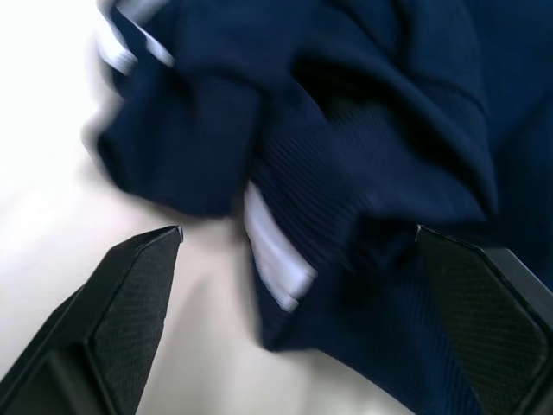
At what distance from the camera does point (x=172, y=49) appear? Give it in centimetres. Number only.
12.3
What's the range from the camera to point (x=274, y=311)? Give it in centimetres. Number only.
10.2
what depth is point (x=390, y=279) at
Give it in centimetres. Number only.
10.4
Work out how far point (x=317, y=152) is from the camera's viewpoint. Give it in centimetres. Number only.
10.5
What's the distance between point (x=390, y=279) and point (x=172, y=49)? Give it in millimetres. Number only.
109
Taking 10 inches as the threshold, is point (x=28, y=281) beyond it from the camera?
nope
